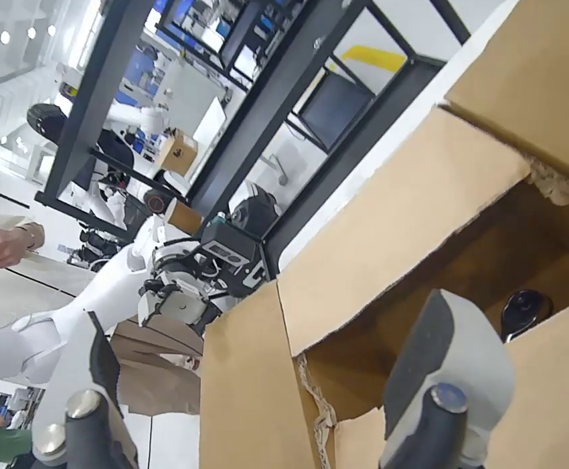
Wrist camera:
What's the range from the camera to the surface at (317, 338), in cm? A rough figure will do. 28
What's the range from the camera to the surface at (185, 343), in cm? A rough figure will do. 99
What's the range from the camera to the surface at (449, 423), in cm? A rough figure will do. 6
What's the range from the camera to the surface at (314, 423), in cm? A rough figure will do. 24
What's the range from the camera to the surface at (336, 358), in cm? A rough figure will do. 32
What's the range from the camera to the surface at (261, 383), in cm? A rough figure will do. 30
